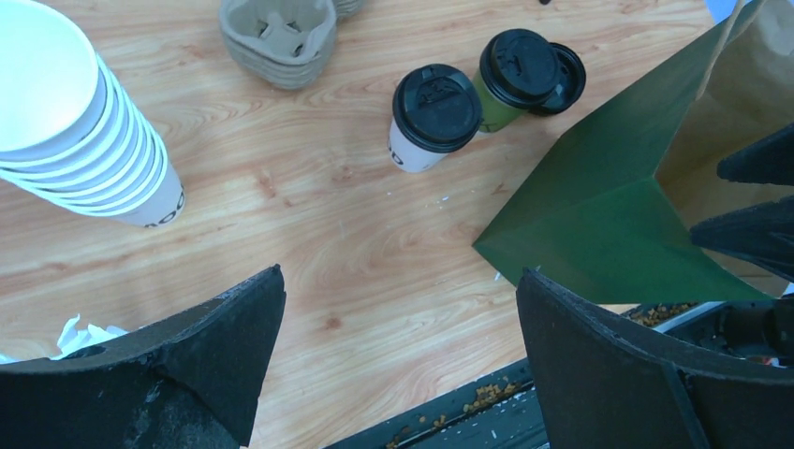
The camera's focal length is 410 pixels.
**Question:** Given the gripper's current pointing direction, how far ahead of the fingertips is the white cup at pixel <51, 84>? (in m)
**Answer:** 0.109 meters

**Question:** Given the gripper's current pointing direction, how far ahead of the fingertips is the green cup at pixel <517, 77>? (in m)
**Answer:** 0.304 meters

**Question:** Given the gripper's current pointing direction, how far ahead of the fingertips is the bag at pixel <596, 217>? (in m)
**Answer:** 0.111 meters

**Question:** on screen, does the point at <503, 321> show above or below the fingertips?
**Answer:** Below

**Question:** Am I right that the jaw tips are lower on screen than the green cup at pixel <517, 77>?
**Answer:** Yes

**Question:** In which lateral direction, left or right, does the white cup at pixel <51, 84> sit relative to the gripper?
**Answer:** Left

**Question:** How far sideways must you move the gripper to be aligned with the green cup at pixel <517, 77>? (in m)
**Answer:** 0.117 meters right

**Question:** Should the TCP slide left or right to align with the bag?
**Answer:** Right

